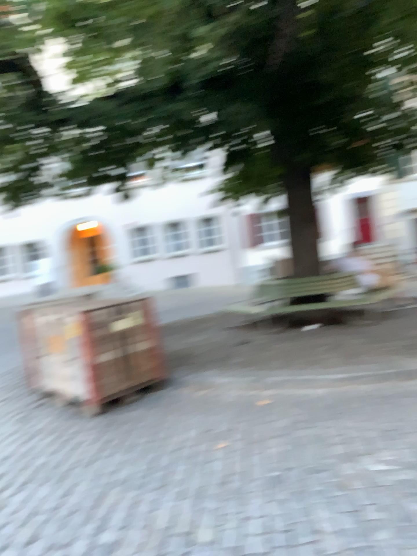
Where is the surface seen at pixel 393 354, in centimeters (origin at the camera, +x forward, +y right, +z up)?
(462, 183, -81)

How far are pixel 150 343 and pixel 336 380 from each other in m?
1.74

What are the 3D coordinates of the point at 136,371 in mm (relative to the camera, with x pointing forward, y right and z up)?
(4363, -660, -929)

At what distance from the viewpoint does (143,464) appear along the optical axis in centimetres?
304

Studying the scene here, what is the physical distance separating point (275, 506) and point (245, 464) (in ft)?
1.67

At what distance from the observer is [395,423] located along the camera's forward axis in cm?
316

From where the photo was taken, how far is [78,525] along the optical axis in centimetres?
240

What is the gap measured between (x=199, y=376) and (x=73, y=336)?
1.35 metres

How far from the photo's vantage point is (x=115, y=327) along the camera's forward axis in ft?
14.3

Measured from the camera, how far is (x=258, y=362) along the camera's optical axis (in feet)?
16.3

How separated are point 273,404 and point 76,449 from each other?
1570mm

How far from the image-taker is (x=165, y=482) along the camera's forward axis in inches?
109

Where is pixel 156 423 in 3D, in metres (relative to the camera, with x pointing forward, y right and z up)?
(3.73, -0.41, -1.21)

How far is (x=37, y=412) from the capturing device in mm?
4395

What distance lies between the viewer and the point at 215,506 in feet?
7.97

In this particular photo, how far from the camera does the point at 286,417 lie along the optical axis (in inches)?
139

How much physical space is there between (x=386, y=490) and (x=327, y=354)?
257 cm
